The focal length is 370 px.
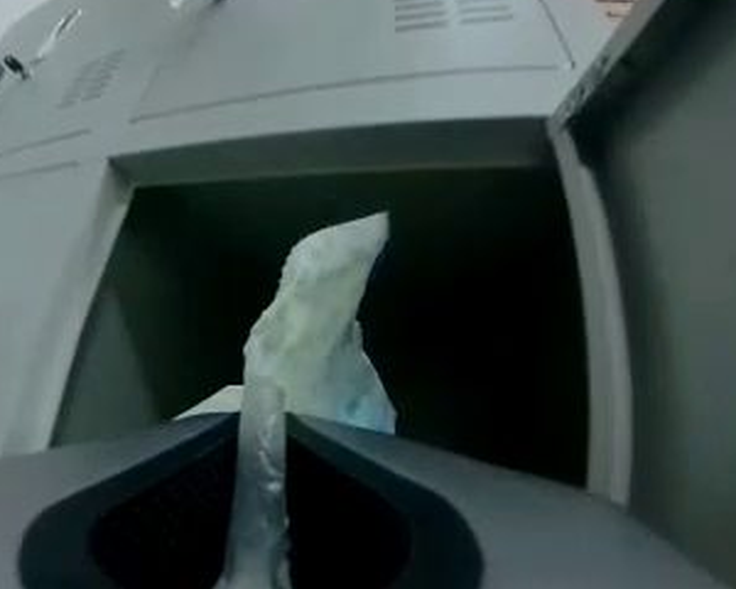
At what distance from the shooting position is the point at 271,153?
173 millimetres

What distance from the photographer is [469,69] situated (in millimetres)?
159

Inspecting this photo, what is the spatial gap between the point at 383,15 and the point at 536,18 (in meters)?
0.08

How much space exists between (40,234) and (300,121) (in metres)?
0.18

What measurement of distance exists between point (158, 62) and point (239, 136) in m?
0.13

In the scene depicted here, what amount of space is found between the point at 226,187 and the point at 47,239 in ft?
0.39

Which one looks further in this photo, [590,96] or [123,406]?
[123,406]

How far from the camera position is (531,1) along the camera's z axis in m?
0.17

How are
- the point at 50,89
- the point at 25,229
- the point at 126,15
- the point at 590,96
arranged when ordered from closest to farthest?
1. the point at 590,96
2. the point at 25,229
3. the point at 50,89
4. the point at 126,15

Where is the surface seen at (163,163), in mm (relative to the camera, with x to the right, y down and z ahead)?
(-116, -75, 182)

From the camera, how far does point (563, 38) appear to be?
158mm

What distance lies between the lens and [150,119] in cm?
18.6

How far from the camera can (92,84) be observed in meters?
0.22

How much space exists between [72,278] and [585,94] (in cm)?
25.7

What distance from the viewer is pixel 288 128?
0.539 ft

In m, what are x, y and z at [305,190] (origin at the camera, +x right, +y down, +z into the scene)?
(-0.032, -0.056, 0.191)

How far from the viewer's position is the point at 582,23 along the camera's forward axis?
0.525 ft

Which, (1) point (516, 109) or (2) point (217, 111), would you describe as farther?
(2) point (217, 111)

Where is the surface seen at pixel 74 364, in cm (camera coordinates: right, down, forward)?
(-15.7, 4.5, 16.4)

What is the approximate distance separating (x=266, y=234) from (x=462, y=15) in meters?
0.18

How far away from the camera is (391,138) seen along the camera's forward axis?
0.532ft

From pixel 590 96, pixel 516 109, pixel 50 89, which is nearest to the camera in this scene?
pixel 590 96

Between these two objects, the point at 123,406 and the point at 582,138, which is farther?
the point at 123,406
